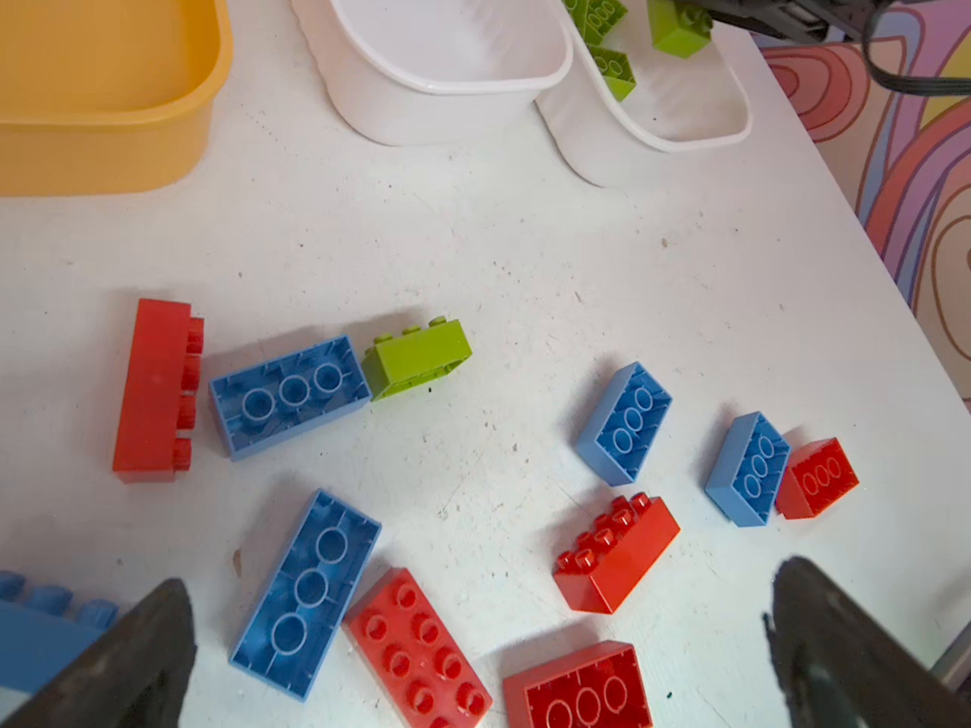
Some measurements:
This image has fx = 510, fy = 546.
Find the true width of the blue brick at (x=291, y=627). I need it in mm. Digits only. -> 32
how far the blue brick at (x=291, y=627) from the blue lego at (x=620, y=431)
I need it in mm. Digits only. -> 192
